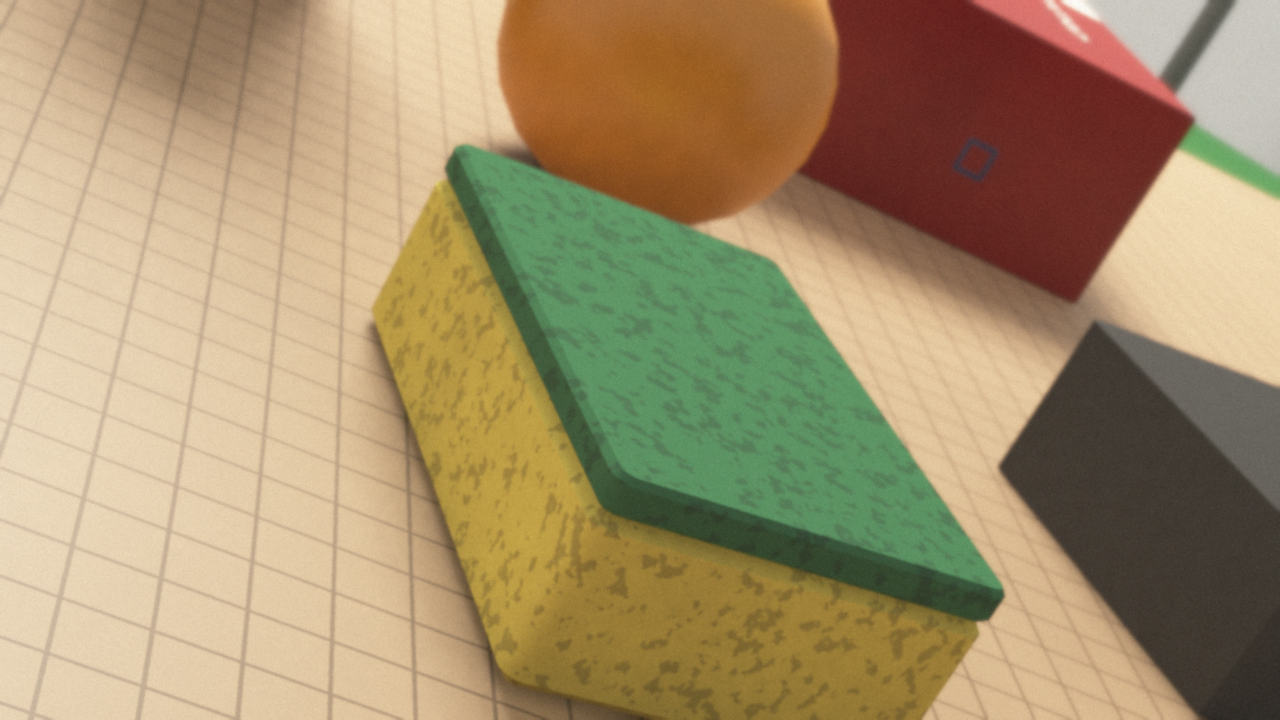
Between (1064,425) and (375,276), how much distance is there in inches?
5.95

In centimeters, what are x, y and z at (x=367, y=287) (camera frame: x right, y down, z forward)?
(-4.8, -1.3, 37.2)

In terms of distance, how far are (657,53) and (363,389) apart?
4.98 inches

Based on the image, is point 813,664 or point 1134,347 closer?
point 813,664

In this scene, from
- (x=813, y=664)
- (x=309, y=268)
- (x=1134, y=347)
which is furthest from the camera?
(x=1134, y=347)

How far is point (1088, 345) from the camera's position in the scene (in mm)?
440

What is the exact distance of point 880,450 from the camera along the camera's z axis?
12.67 inches

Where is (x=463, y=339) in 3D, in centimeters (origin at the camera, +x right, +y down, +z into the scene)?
(-2.7, -0.3, 32.2)

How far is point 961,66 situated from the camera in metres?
0.575

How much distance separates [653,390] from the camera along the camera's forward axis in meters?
0.297

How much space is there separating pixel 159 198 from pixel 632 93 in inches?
4.44

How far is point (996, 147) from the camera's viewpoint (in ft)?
1.925

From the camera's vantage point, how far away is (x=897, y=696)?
301 mm

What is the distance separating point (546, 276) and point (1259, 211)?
0.666 meters

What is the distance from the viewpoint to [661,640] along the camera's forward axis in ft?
0.929

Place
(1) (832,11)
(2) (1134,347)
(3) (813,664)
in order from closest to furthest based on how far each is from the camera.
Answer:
1. (3) (813,664)
2. (2) (1134,347)
3. (1) (832,11)

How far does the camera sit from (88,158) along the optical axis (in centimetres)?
36.0

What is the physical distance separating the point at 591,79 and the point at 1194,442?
14.1 centimetres

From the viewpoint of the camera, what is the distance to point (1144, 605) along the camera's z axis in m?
0.408

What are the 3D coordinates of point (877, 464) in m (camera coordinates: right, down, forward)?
(0.035, 0.016, 0.316)

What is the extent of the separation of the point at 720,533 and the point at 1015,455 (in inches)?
7.34

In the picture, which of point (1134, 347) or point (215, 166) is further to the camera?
point (1134, 347)

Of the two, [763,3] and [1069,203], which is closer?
[763,3]
